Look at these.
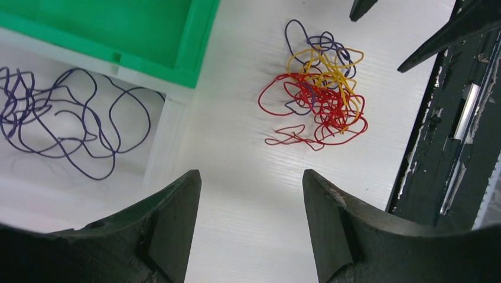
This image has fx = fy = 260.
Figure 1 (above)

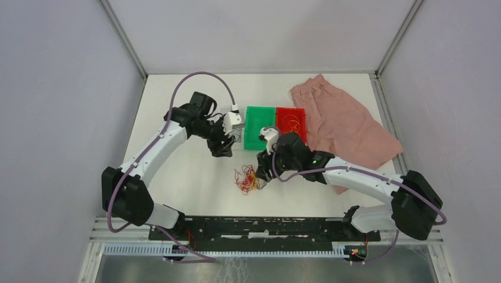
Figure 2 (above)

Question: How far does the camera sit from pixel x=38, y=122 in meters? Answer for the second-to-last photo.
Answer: 0.27 metres

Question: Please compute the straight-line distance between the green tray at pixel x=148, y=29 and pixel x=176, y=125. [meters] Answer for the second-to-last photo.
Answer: 0.11 metres

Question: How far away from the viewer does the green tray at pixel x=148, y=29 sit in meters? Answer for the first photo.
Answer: 0.27 metres

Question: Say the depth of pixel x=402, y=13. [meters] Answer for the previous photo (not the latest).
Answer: 0.29 metres

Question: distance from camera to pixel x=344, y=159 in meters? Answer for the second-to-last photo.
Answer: 0.31 metres

